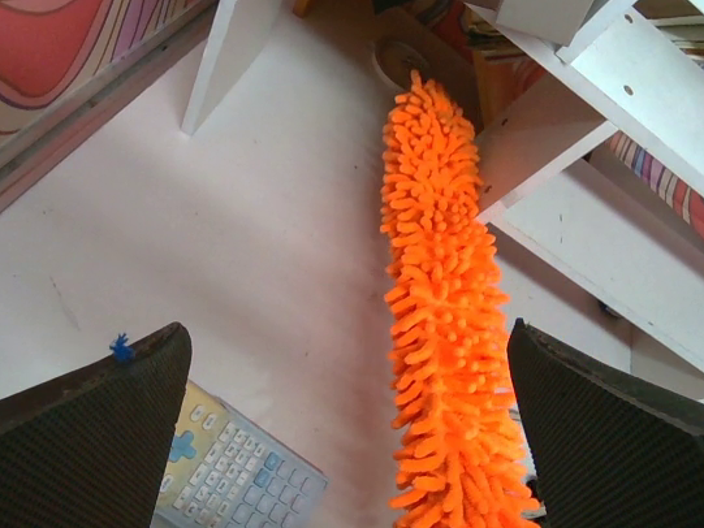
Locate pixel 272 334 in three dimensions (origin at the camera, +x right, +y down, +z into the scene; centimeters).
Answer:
(-6.4, 5.7, 41.3)

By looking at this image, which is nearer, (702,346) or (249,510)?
(249,510)

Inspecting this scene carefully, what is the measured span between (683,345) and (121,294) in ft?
1.592

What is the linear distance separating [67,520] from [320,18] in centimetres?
62.3

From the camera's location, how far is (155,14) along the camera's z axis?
0.528 meters

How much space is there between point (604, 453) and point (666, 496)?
18mm

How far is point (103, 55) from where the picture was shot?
48.4 centimetres

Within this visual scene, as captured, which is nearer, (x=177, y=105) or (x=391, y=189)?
(x=391, y=189)

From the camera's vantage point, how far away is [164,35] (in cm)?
55.6

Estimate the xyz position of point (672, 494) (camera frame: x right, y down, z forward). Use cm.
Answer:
(4.5, 3.2, 7.0)

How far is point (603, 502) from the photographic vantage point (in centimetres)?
9.0

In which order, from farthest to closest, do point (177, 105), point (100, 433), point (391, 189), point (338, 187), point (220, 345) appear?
1. point (338, 187)
2. point (177, 105)
3. point (391, 189)
4. point (220, 345)
5. point (100, 433)

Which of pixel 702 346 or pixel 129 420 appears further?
pixel 702 346

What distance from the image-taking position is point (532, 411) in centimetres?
12.6

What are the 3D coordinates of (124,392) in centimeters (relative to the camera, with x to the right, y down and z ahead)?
(-4.8, 2.7, 10.7)

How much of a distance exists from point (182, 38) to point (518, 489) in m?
0.546

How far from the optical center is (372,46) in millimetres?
635

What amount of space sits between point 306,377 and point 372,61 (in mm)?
403

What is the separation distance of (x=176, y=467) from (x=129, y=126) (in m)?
0.280

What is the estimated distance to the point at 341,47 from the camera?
0.607 meters

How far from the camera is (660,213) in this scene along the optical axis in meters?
0.785

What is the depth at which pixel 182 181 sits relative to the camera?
0.434m

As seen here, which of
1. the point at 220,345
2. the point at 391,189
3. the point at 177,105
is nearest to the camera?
the point at 220,345
